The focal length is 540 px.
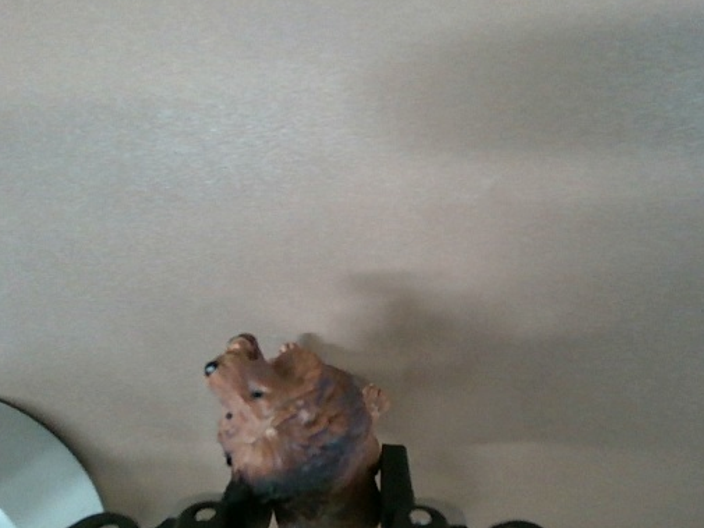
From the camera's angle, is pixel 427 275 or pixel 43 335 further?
pixel 43 335

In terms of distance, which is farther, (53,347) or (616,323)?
(53,347)

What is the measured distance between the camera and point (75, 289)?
202 mm

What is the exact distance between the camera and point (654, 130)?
153mm

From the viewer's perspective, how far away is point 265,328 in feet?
0.627

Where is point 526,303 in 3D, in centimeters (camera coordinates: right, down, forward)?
(5.6, 1.3, 17.2)

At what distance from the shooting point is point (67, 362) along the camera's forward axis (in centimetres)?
21.1

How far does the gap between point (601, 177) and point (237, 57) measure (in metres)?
0.116

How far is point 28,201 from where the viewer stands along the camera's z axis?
196 mm

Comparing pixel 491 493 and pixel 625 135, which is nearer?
pixel 625 135

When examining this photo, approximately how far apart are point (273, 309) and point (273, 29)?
90 mm

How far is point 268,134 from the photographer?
174 mm

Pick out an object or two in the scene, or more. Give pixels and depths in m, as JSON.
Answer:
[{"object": "lion statue", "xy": [297, 439], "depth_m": 0.117}]

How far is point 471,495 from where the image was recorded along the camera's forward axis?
0.631ft

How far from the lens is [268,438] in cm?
11.7

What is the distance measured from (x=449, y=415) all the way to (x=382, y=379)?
0.027 metres

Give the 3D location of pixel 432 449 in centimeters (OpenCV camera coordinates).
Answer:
(2.9, 6.7, 19.1)

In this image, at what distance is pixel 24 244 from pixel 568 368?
0.198 meters
